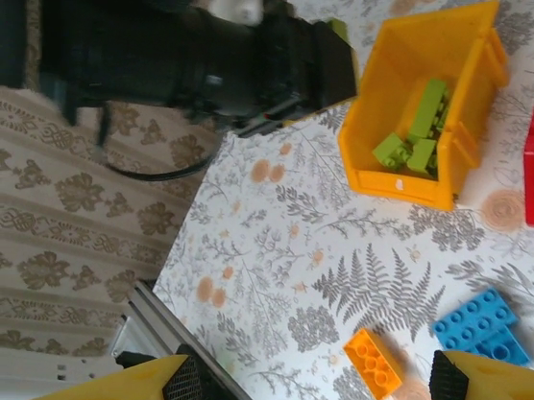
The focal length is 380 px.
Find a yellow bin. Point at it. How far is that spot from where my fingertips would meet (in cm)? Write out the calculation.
Where the fingertips would meet: at (314, 370), depth ≈ 9.3 cm
Yellow bin: at (451, 45), depth ≈ 37.6 cm
Forward = object depth − fingertip depth = 37.6 − 9.3 = 28.3 cm
Right of the fingertips ≈ 14.2 cm
Down from the fingertips ≈ -22.1 cm
Total distance = √(forward² + right² + down²) = √(28.3² + 14.2² + (-22.1)²) = 38.6 cm
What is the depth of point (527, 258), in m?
0.316
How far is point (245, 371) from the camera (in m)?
0.479
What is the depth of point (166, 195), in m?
0.712
